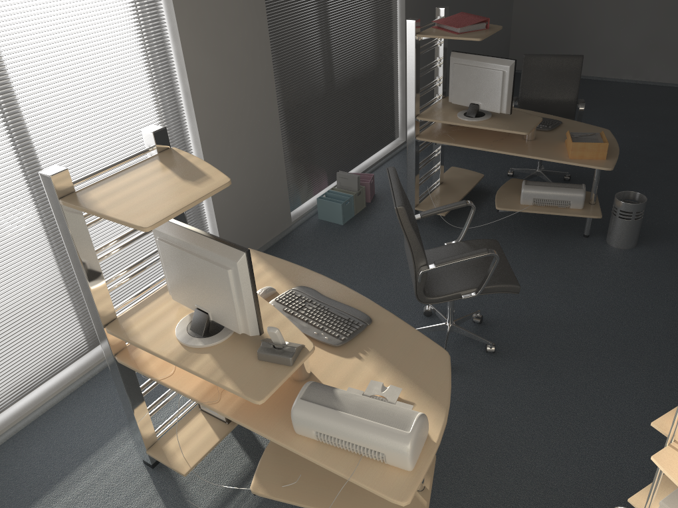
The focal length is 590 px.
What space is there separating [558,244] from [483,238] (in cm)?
55

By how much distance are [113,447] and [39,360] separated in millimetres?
693

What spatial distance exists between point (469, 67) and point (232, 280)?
2.81 m

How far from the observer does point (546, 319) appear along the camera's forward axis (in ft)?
12.0

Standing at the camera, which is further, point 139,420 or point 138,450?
point 138,450

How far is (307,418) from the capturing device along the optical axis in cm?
197

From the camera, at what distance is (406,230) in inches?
113

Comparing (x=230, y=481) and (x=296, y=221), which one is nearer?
(x=230, y=481)

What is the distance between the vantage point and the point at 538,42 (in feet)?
26.2

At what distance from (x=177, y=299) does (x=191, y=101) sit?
1687mm

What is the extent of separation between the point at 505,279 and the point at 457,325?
503 millimetres

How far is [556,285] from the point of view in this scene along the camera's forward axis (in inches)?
156

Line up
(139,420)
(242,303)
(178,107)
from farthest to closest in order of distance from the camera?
1. (178,107)
2. (139,420)
3. (242,303)

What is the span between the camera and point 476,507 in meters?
2.59

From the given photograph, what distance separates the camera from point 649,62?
7.39 m

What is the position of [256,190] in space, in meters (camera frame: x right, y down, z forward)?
(-0.61, -0.47, 4.37)

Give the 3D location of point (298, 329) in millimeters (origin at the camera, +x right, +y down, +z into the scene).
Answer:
(-161, 296, 2324)

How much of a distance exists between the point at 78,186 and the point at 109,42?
2.71 ft

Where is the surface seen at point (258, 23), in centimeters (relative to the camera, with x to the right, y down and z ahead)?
(-54, -155, 396)

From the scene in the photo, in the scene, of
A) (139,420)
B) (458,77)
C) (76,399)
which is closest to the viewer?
(139,420)

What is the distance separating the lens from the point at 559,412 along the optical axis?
3023 mm

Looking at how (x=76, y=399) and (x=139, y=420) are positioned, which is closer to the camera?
(x=139, y=420)

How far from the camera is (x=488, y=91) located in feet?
13.5
